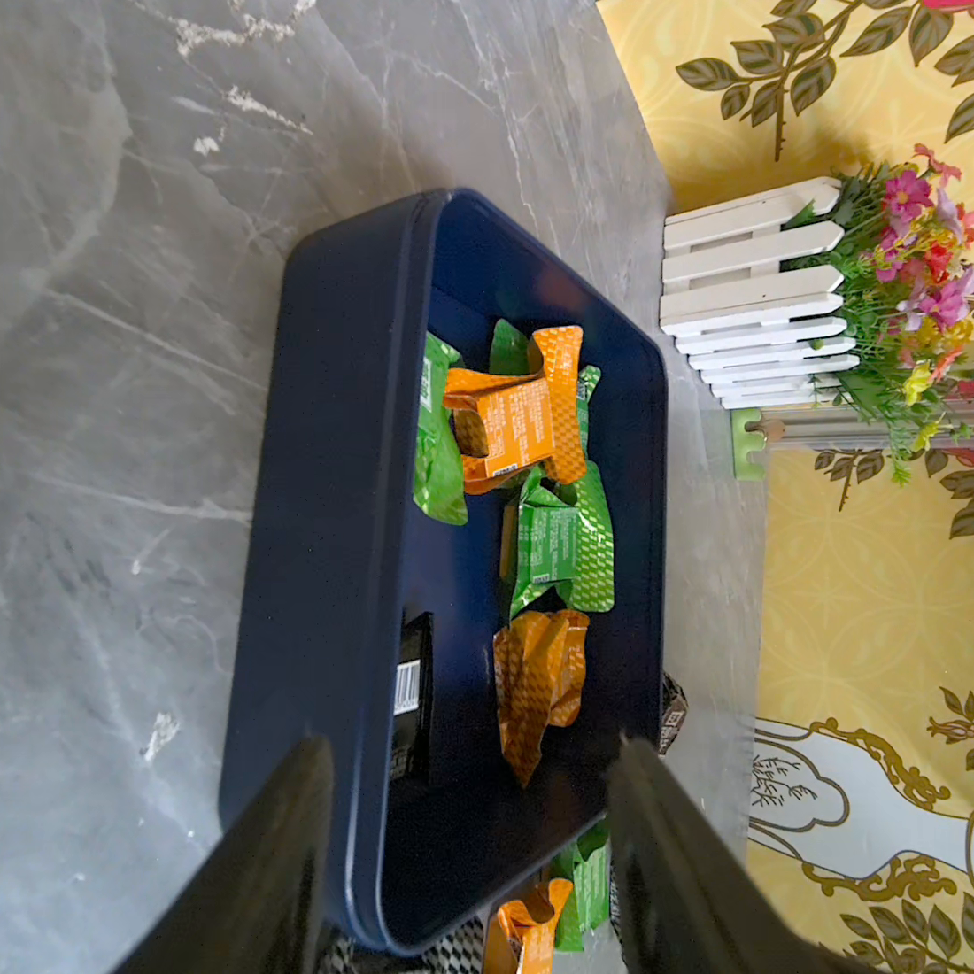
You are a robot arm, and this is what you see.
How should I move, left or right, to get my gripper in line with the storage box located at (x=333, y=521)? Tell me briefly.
Looks like left.

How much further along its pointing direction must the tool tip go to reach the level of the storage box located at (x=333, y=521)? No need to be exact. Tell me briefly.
That'd be 3 in.

